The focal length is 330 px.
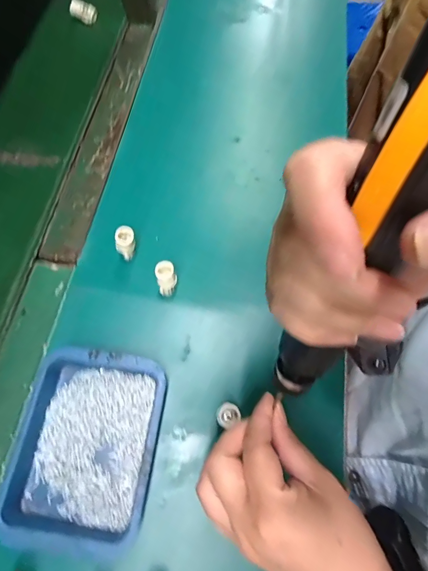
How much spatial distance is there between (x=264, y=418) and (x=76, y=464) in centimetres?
18.7

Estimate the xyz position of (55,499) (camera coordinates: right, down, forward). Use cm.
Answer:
(-13.7, 18.6, 29.0)

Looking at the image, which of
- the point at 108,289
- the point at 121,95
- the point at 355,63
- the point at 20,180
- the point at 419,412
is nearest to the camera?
the point at 419,412

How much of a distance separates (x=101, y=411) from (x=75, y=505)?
0.254 ft

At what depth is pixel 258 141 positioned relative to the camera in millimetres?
469

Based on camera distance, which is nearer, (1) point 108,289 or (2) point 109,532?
(2) point 109,532

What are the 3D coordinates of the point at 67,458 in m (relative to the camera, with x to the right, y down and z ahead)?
(-0.132, 0.157, 0.303)

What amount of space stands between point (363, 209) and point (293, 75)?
526mm

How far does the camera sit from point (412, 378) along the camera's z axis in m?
0.25

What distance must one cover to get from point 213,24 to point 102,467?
0.64m

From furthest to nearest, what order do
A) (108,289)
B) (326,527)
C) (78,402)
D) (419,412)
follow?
(108,289)
(78,402)
(419,412)
(326,527)

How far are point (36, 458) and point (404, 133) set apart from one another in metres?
0.36

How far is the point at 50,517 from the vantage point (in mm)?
285

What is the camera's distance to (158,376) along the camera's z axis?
0.31 m

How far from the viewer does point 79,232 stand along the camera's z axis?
1.288 feet

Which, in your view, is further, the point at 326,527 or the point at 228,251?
the point at 228,251

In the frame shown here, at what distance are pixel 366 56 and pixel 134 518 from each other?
3.417 feet

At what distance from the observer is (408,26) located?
593 millimetres

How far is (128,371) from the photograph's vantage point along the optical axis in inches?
12.93

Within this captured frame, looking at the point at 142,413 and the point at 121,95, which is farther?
the point at 121,95

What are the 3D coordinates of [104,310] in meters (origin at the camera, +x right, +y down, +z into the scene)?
(-0.116, 0.027, 0.354)

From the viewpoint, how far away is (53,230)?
15.51 inches

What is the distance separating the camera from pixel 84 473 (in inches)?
11.78
